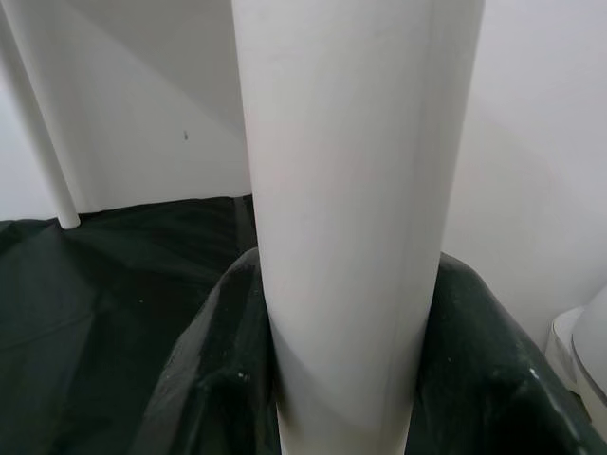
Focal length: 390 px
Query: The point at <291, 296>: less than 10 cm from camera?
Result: Yes.
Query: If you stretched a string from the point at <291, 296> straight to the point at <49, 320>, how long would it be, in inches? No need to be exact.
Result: ~13 in.
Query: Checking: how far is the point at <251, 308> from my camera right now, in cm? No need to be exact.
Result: ~6 cm.
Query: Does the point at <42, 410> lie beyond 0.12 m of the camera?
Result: Yes.
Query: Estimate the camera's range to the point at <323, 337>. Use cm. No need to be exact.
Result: ~6 cm.
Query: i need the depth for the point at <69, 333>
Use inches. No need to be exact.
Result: ~12 in.
